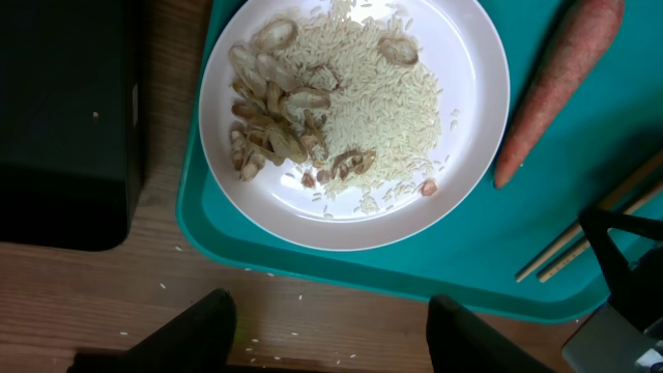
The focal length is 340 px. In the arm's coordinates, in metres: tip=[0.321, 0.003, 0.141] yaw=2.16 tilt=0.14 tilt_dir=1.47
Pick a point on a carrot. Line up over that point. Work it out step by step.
Carrot: at (591, 24)
Going straight down, the gripper lands at: (310, 137)
Error right in the picture ≈ 0.152 m
Error up in the picture ≈ 0.062 m
Picture right, in the arm's axes = (cos(yaw), sin(yaw)) = (cos(2.16), sin(2.16)) = (-0.556, 0.831)
Picture up, in the arm's axes = (-sin(yaw), cos(yaw)) = (-0.831, -0.556)
Move = error right · picture right + error up · picture up = 0.152 · (-0.556, 0.831) + 0.062 · (-0.831, -0.556) = (-0.136, 0.092) m
New position = tip + move = (0.321, 0.003) + (-0.136, 0.092) = (0.185, 0.095) m
Length of the move = √((-0.136)² + 0.092²) = 0.164 m
Lined up to begin with (within 0.02 m)? 0.164 ≥ 0.02, so no
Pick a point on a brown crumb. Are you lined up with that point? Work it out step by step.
Brown crumb: at (429, 188)
Going straight down, the gripper lands at: (310, 137)
Error right in the picture ≈ 0.087 m
Error up in the picture ≈ -0.050 m
Picture right, in the arm's axes = (cos(yaw), sin(yaw)) = (cos(2.16), sin(2.16)) = (-0.556, 0.831)
Picture up, in the arm's axes = (-sin(yaw), cos(yaw)) = (-0.831, -0.556)
Move = error right · picture right + error up · picture up = 0.087 · (-0.556, 0.831) + (-0.050) · (-0.831, -0.556) = (-0.007, 0.100) m
New position = tip + move = (0.321, 0.003) + (-0.007, 0.100) = (0.314, 0.103) m
Length of the move = √((-0.007)² + 0.100²) = 0.100 m
Lined up (within 0.02 m)? 0.100 ≥ 0.02, so no
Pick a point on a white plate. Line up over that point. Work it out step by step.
White plate: at (463, 56)
Going straight down, the gripper lands at: (310, 137)
Error right in the picture ≈ 0.094 m
Error up in the picture ≈ 0.043 m
Picture right, in the arm's axes = (cos(yaw), sin(yaw)) = (cos(2.16), sin(2.16)) = (-0.556, 0.831)
Picture up, in the arm's axes = (-sin(yaw), cos(yaw)) = (-0.831, -0.556)
Move = error right · picture right + error up · picture up = 0.094 · (-0.556, 0.831) + 0.043 · (-0.831, -0.556) = (-0.088, 0.054) m
New position = tip + move = (0.321, 0.003) + (-0.088, 0.054) = (0.233, 0.057) m
Length of the move = √((-0.088)² + 0.054²) = 0.103 m
Lined up to begin with (within 0.02 m)? 0.103 ≥ 0.02, so no
